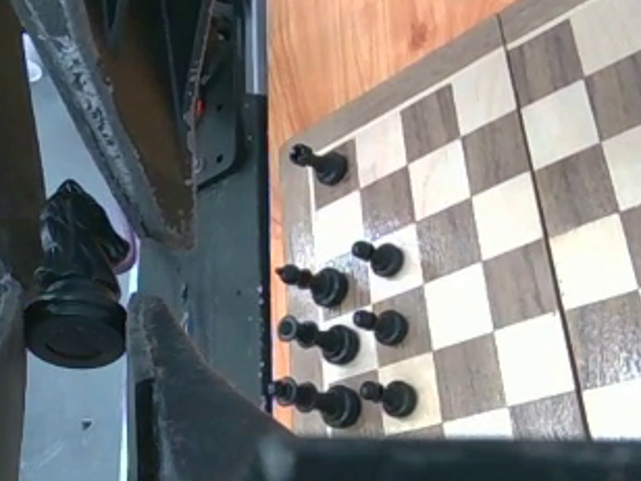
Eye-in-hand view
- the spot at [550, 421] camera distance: 35.6 cm
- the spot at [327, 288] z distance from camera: 44.3 cm
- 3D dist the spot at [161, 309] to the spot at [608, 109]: 28.7 cm
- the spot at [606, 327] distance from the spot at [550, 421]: 3.9 cm
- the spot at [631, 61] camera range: 37.8 cm
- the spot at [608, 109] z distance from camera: 37.8 cm
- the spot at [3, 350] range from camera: 11.4 cm
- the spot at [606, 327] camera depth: 35.2 cm
